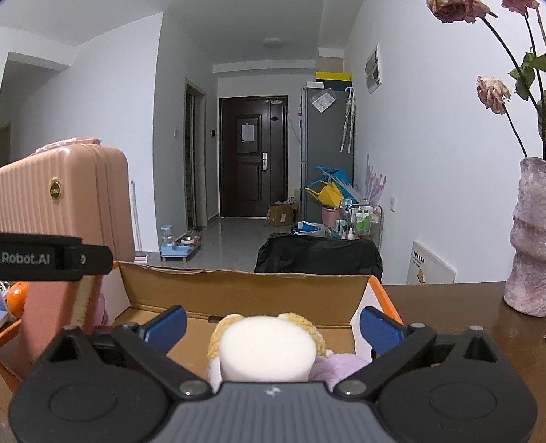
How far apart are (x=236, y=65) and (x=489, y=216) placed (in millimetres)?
4383

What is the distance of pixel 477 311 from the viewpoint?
30.4 cm

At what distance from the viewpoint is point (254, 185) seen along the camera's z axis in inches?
184.09

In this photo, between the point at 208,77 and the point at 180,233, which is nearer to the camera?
the point at 180,233

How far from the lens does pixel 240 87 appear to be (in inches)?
168.87

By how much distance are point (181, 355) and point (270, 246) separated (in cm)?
86.2

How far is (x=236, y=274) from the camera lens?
30.1 centimetres

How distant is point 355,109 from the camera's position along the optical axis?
256.2 centimetres

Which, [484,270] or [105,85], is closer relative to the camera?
[484,270]

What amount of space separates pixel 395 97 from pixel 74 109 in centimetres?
324.2

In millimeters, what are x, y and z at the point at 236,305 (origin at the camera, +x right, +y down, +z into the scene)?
(-43, 100, 310)

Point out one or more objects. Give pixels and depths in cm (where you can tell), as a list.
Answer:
- lilac plush toy (341, 367): 16.5 cm
- white foam ball (268, 349): 14.8 cm
- sponge (52, 320): 12.1 cm
- lilac vase (537, 236)

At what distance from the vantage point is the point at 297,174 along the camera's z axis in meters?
4.60

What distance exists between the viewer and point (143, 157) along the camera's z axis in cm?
242.9

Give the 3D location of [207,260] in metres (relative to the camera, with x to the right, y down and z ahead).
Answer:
(-0.683, 0.403, 2.749)

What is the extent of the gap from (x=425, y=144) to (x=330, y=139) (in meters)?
1.69

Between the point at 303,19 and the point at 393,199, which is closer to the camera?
the point at 393,199

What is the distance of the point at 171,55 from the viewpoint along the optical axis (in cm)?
250.3
